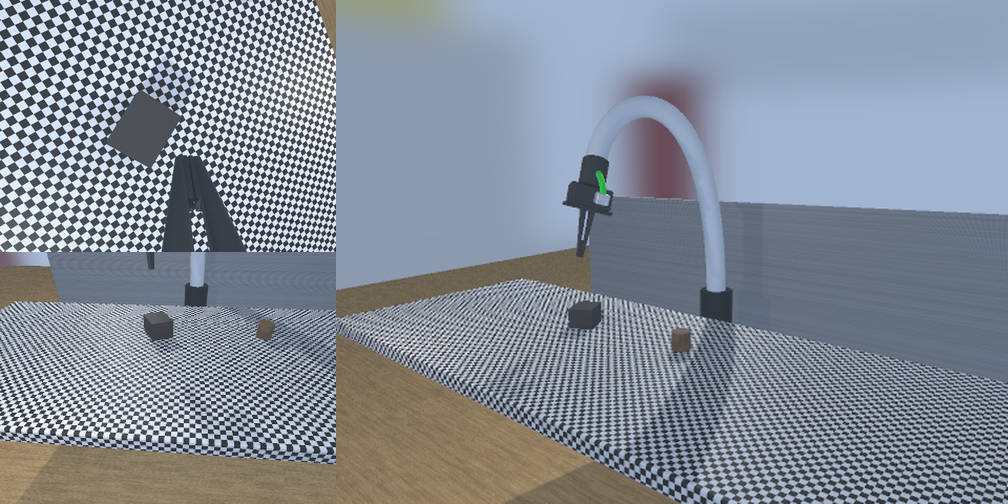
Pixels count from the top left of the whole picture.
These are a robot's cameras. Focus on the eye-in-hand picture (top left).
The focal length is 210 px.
> does the gripper need to shift left to line up with the block
Format: JSON
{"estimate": true}
> Is the block beyond where the jaws end up after a 1.7in advance along their pointing direction? Format: JSON
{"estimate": true}
